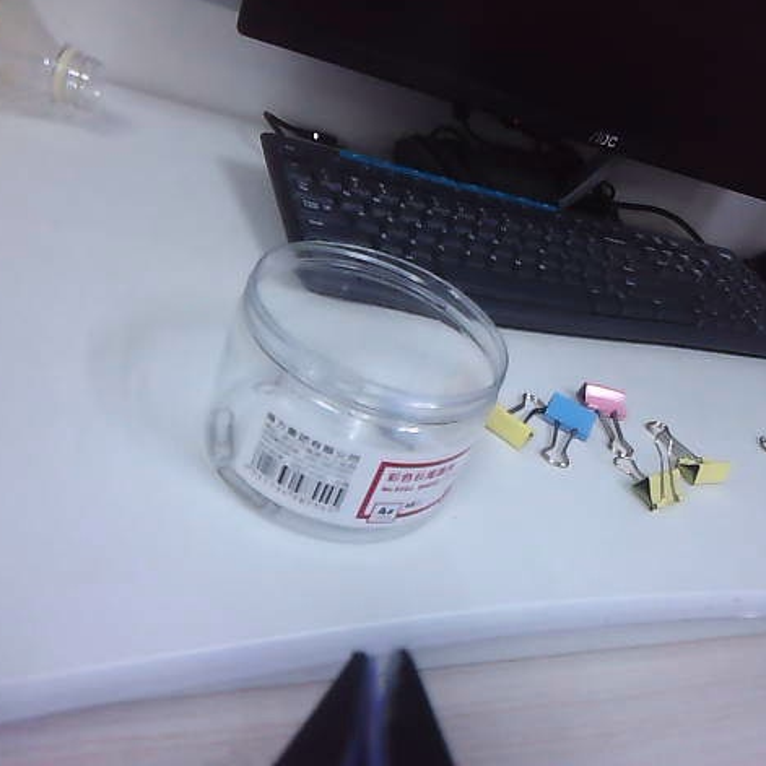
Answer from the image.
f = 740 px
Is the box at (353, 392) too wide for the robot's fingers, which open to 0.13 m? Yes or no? No
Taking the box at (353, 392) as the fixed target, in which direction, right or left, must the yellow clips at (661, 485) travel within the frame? Left
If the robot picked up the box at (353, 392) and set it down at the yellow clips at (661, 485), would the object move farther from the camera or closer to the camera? Farther
